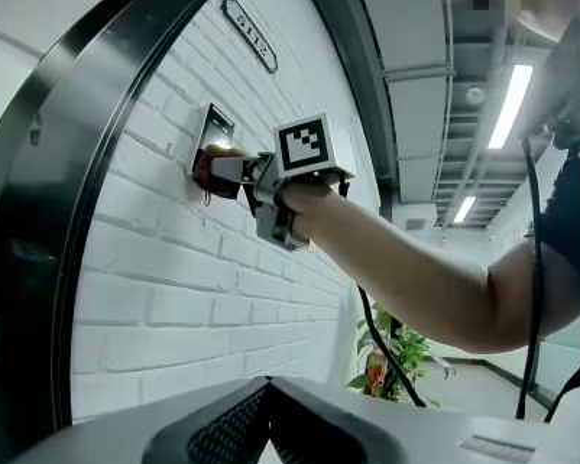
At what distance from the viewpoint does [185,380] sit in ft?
0.949

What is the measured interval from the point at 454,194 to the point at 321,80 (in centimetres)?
414.9

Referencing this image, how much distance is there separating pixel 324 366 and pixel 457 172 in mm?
4181

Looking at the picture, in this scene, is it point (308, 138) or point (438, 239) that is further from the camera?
point (438, 239)

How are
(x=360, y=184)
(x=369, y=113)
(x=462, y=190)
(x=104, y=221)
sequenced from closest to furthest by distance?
1. (x=104, y=221)
2. (x=360, y=184)
3. (x=369, y=113)
4. (x=462, y=190)

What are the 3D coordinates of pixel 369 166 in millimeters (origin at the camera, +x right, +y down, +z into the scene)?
(919, -769, 2506)

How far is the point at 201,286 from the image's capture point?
1.160 ft

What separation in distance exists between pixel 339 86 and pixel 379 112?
4.306ft

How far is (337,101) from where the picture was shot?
149.7 cm

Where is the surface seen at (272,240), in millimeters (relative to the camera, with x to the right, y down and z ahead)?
(-22, 11, 284)

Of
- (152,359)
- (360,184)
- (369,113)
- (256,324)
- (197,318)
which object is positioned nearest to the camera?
(152,359)

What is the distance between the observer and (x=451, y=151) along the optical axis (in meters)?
3.019

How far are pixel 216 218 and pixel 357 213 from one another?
0.264m

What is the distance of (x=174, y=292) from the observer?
30.2cm

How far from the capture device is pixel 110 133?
216mm

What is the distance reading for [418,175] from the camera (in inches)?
124.65

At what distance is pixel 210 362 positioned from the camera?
345 mm

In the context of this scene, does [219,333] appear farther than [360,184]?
No

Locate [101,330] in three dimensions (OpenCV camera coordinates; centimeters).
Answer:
(-23.3, 11.3, 19.4)

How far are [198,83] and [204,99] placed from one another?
0.113ft

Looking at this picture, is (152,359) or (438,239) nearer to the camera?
(152,359)

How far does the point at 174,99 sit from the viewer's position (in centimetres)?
32.7

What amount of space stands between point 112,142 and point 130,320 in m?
0.235
